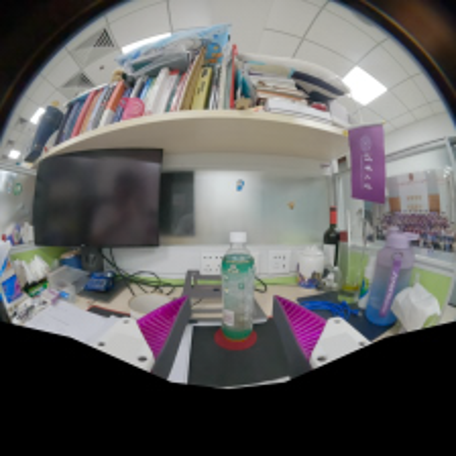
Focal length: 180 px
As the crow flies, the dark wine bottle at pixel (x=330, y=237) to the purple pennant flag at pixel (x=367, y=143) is 35 cm.
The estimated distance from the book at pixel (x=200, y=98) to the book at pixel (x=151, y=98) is 14 cm.
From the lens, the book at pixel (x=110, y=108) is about 38 cm away.
